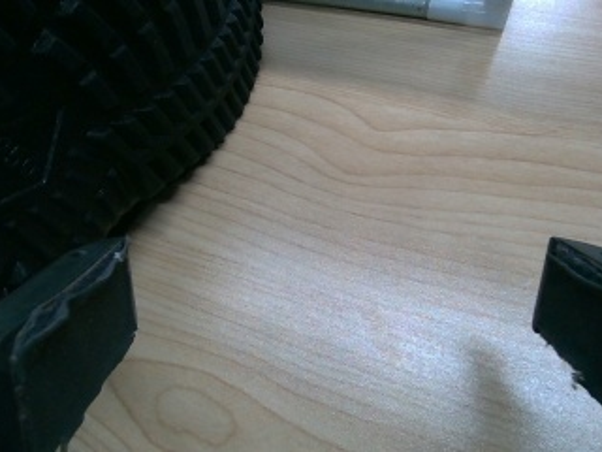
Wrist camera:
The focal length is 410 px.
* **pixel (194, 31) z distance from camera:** 14.3 cm
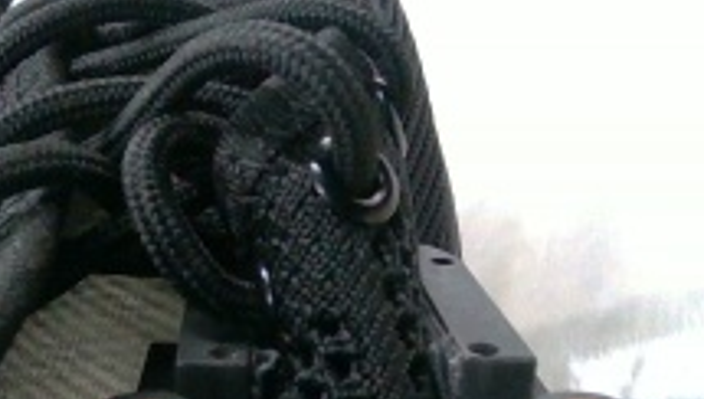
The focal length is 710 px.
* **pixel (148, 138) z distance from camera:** 8.2 cm
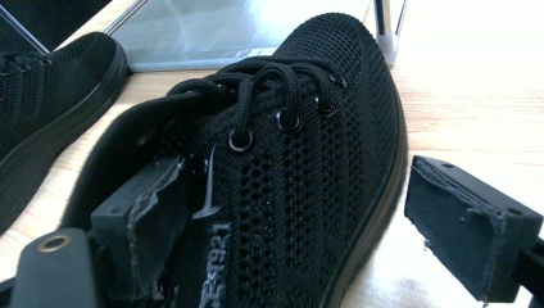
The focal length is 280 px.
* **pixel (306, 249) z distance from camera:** 10.5 cm
